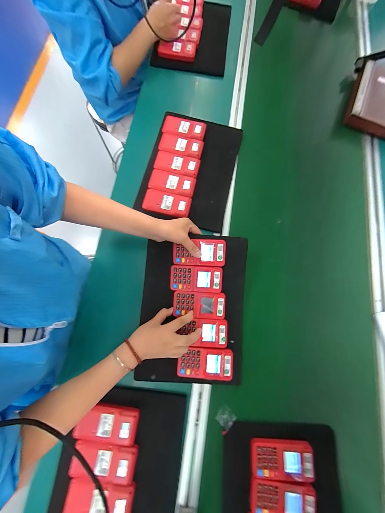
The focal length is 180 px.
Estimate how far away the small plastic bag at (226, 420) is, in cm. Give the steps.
Opposite edges: (217, 411), (231, 427)
Actual size ≈ 4.7 cm
Size in pixels = √((231 - 217)² + (427 - 411)²) = 21 px
Distance = focal length · actual size / size in pixels = 180 · 4.7 / 21 = 40.3 cm
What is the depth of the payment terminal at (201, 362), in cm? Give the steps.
Opposite edges: (177, 363), (232, 366)
Actual size ≈ 12.8 cm
Size in pixels = √((232 - 177)² + (366 - 363)²) = 55 px
Distance = focal length · actual size / size in pixels = 180 · 12.8 / 55 = 41.9 cm
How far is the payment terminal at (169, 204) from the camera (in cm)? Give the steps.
Opposite edges: (143, 199), (189, 209)
Actual size ≈ 12.9 cm
Size in pixels = √((189 - 143)² + (209 - 199)²) = 47 px
Distance = focal length · actual size / size in pixels = 180 · 12.9 / 47 = 49.4 cm
